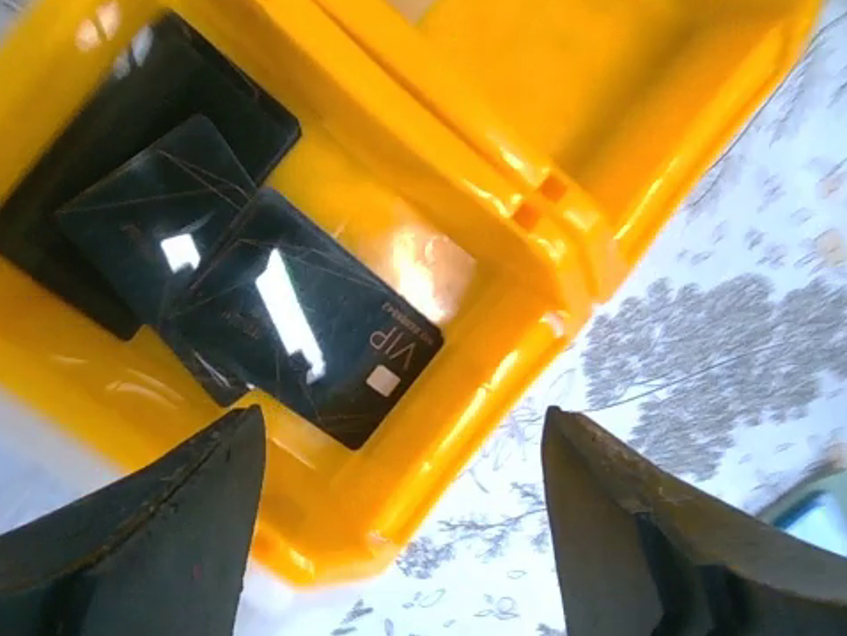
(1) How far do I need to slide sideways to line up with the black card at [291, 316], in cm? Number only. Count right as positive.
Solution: -4.0
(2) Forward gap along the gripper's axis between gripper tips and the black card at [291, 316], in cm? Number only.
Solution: 8.6
